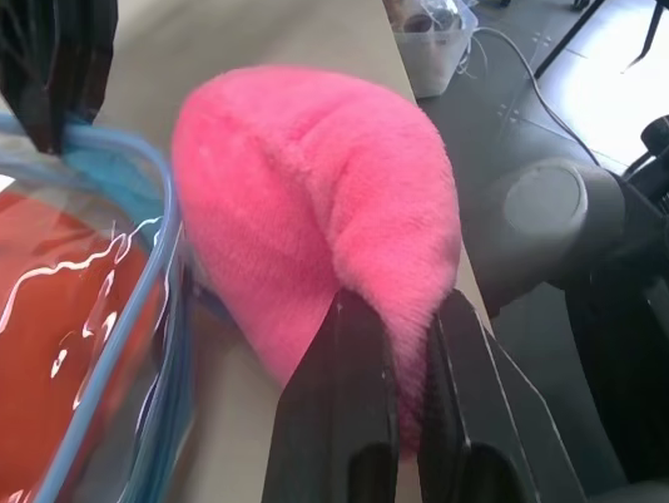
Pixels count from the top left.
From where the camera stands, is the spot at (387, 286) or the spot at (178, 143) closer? That's the spot at (387, 286).
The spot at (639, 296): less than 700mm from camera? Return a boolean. true
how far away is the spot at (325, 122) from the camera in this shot Depth: 90mm.
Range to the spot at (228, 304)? I'd say 116mm.
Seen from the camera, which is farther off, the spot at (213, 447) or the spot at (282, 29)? The spot at (282, 29) is more distant.
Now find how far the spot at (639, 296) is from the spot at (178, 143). Around 288mm, point to point.
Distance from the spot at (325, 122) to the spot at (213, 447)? I'd say 96mm.
